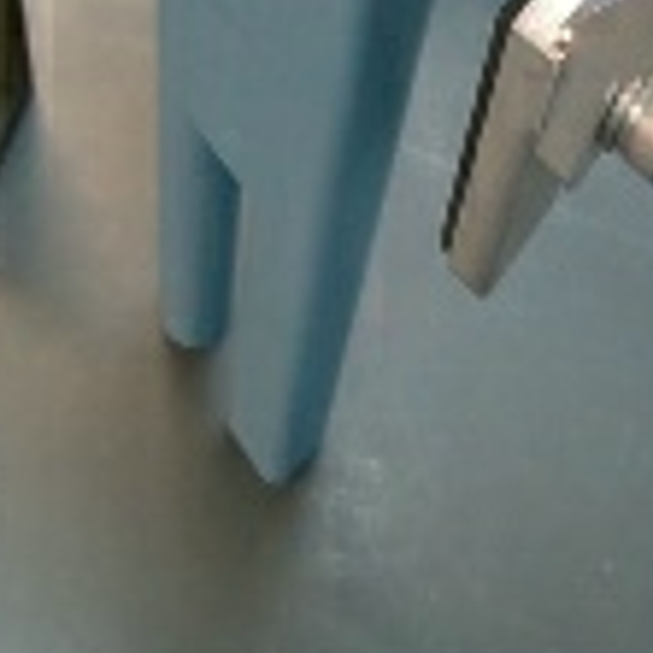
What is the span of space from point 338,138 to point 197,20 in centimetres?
3.3

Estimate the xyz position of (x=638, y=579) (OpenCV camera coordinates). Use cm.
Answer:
(7.4, 4.5, 23.7)

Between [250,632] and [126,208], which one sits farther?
[126,208]

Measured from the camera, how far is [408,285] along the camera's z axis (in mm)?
258

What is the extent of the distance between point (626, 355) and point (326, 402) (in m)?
0.09

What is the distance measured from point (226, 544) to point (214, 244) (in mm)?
55

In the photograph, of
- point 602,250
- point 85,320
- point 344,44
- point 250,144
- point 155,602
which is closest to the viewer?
point 344,44

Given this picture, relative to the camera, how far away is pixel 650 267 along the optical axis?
0.893 feet

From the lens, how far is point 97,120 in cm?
26.3

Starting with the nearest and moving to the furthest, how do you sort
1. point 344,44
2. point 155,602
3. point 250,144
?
point 344,44
point 250,144
point 155,602

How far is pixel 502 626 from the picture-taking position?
228 millimetres

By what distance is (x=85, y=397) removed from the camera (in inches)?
9.11

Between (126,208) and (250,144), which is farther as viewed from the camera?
(126,208)

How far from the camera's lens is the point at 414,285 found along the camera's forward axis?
0.26 m

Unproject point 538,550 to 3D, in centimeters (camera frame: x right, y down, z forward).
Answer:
(5.1, 4.0, 23.6)

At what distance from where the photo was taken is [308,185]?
0.15 meters

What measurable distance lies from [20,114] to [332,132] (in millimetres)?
148

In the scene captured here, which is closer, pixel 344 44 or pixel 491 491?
pixel 344 44

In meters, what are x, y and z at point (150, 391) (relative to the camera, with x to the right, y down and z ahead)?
(-0.045, 0.012, 0.234)

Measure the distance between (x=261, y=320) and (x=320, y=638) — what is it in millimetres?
63

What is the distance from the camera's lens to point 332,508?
0.758 ft

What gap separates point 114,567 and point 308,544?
4.6 cm

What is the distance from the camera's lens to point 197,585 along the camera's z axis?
21.9cm
